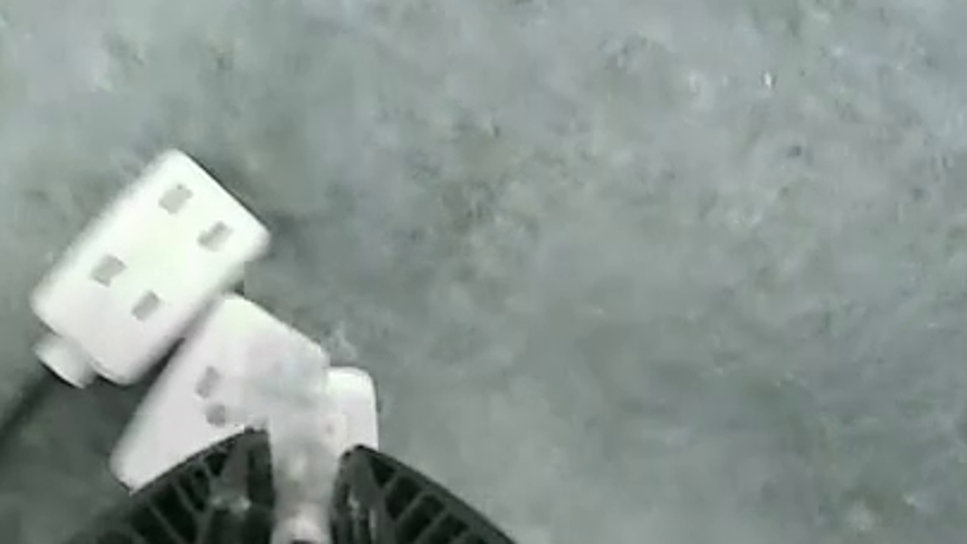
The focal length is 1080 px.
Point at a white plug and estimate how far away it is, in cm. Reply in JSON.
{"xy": [175, 238], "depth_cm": 24.4}
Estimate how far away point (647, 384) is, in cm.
26.7
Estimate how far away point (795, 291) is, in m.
0.266
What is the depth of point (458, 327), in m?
0.265
